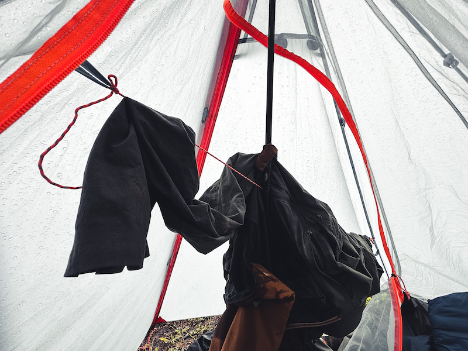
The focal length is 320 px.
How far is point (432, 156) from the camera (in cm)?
107.5
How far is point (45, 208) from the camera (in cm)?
77.6
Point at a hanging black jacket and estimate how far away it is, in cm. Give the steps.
Position in the image: (214, 219)
Endpoints: (86, 168), (378, 287)
Span in pixels = sqrt((378 - 86)^2 + (287 - 168)^2) = 315 px
Physical span: about 71.7 cm
Distance = focal length * physical span / span in pixels = 320 * 71.7 / 315 = 72.8 cm
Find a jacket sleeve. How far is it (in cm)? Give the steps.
Position in the image: (135, 189)
Endpoints: (77, 275), (186, 126)
Span in pixels = sqrt((186 - 77)^2 + (275 - 126)^2) = 185 px
Physical span: about 33.7 cm
Distance = focal length * physical span / span in pixels = 320 * 33.7 / 185 = 58.3 cm
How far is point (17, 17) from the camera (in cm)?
57.0
